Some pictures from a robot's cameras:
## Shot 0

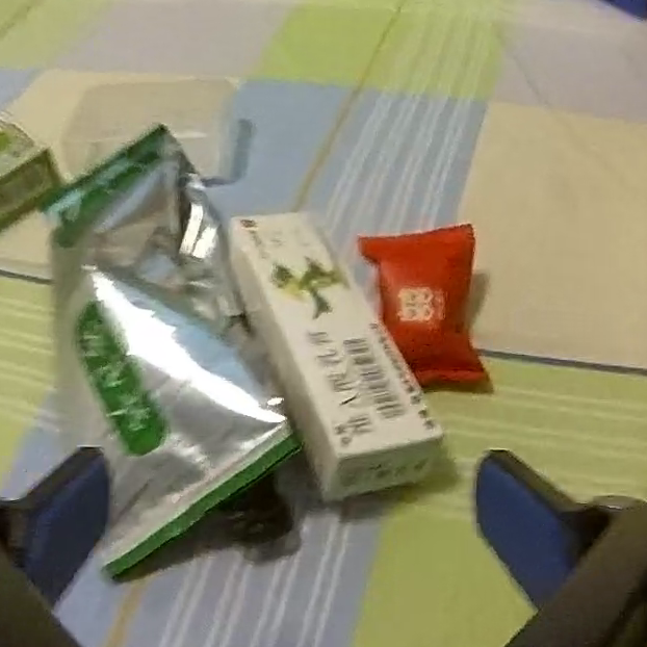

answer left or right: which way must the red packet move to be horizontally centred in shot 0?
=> left
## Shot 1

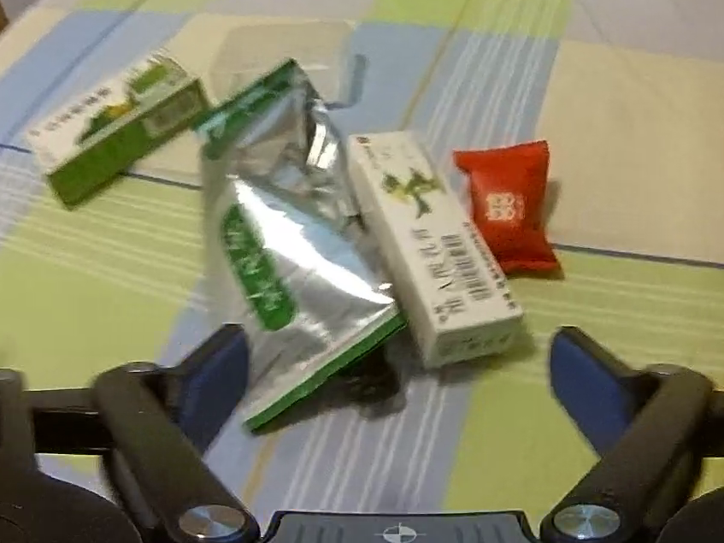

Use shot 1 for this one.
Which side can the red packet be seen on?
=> right
